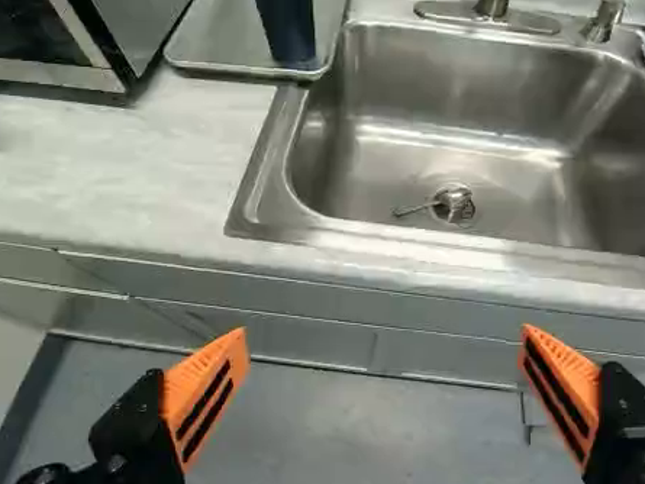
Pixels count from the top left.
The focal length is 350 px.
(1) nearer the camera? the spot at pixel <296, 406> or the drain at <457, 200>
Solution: The drain at <457, 200>.
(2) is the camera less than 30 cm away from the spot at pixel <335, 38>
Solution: Nope.
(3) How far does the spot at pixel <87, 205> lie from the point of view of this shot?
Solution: 44.3 cm.
